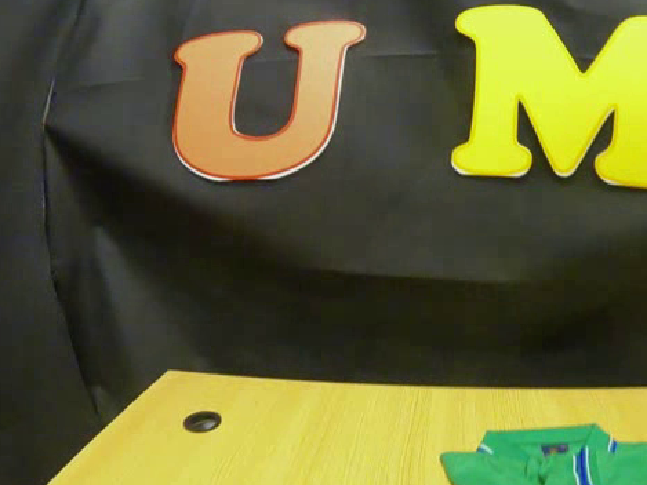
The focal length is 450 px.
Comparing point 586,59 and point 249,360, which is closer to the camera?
point 586,59

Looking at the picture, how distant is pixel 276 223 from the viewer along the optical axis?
60.5cm

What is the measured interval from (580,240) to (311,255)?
351 millimetres

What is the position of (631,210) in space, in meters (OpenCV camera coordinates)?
(0.374, -0.062, 0.455)

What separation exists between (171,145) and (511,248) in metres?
0.520

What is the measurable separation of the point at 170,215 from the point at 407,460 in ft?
1.670

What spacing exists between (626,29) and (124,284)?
2.805 feet

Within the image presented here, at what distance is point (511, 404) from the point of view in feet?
1.608

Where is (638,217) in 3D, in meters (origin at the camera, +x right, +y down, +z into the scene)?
(0.384, -0.053, 0.452)

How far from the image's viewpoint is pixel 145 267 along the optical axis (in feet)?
2.250

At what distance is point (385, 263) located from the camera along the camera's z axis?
0.565m

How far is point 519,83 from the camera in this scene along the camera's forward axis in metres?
0.483

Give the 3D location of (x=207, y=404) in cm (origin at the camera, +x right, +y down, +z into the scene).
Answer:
(-17.4, 23.7, 56.3)

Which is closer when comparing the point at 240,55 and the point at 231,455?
the point at 231,455

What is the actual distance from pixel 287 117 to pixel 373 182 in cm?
16.1

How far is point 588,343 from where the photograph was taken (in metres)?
0.498

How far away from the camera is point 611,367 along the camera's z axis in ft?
1.611

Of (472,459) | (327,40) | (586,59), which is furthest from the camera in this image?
(327,40)

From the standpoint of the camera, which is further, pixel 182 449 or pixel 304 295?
pixel 304 295

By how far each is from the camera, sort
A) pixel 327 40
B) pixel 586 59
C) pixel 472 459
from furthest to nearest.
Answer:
pixel 327 40, pixel 586 59, pixel 472 459

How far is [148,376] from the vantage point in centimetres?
72.7

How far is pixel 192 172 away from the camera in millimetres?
637

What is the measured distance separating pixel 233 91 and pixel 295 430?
51.9 cm
